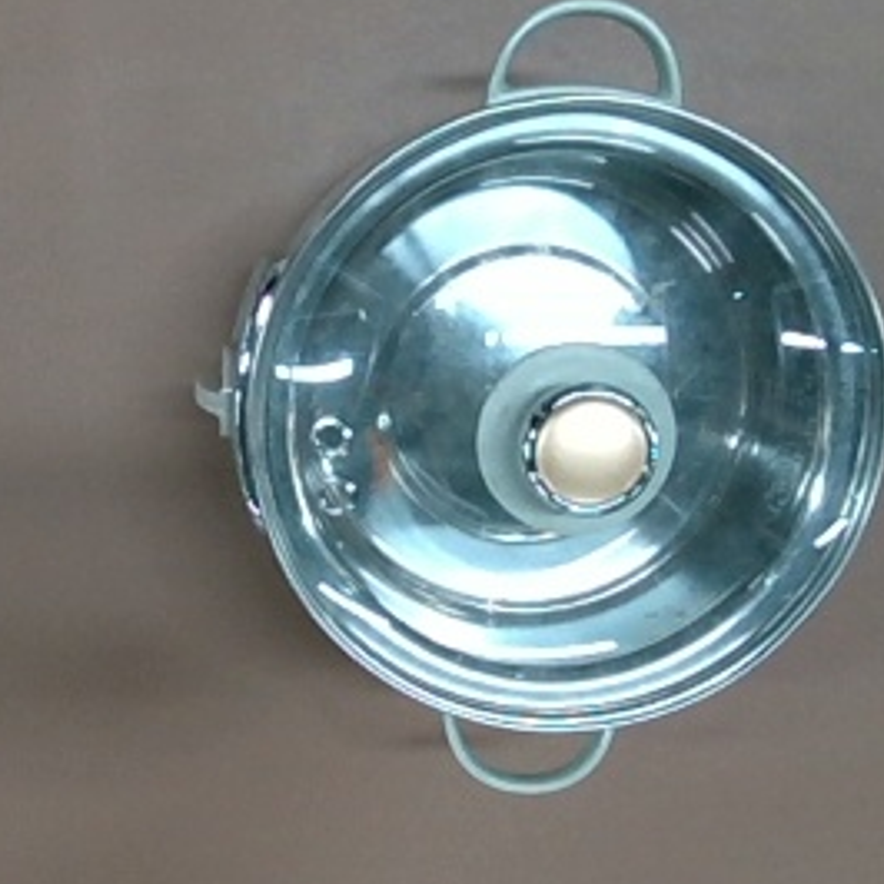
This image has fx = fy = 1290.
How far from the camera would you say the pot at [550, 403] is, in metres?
0.445 m
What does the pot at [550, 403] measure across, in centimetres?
24.4 cm
